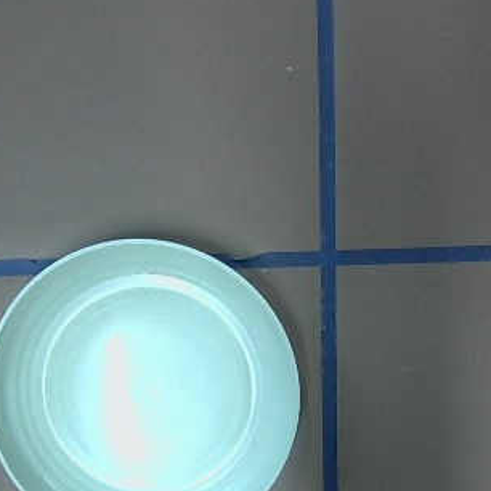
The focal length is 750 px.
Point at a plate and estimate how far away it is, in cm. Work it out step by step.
Position in the image: (142, 384)
Opposite edges: (0, 322), (283, 463)
Size in the image = sqrt((283 - 0)^2 + (463 - 322)^2) = 316 px
True size: about 19.6 cm
Depth = focal length * true size / size in the image = 750 * 19.6 / 316 = 46.5 cm
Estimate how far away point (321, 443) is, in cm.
49.8
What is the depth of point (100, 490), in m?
0.491
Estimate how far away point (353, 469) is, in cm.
50.1
